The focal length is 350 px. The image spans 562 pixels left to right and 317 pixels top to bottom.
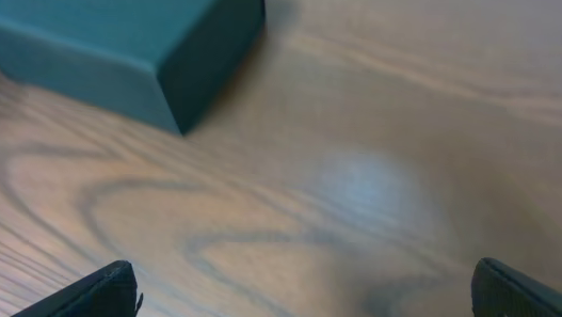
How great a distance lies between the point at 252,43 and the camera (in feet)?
1.218

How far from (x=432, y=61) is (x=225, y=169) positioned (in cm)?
23.8

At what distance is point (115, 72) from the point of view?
10.23 inches

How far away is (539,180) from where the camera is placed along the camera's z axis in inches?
10.68

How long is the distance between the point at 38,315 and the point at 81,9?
10.91 inches

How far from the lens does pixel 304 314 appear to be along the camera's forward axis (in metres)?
0.227

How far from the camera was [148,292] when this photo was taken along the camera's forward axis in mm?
239

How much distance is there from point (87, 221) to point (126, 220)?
29 millimetres

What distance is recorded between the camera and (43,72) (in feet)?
1.017

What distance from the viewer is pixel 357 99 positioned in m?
0.325

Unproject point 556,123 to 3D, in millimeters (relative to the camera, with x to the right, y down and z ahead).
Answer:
(252, -32, 301)

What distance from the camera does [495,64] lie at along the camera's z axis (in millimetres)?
344

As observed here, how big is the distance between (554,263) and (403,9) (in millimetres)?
303

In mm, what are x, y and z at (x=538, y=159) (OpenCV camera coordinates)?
(220, 1, 282)

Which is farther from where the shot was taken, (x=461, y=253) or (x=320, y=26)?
(x=320, y=26)

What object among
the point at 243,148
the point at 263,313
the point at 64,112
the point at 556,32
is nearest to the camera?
the point at 263,313

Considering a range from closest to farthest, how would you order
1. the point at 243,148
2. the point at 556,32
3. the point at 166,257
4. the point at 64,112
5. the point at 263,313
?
the point at 263,313 → the point at 166,257 → the point at 243,148 → the point at 64,112 → the point at 556,32

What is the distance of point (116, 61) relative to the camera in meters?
0.249

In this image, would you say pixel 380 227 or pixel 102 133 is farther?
pixel 102 133

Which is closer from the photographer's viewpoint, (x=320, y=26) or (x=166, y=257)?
(x=166, y=257)

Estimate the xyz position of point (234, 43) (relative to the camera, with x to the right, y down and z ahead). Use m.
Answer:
(-0.044, -0.110, 0.333)

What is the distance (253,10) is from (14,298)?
1.002ft

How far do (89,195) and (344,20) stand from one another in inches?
12.25
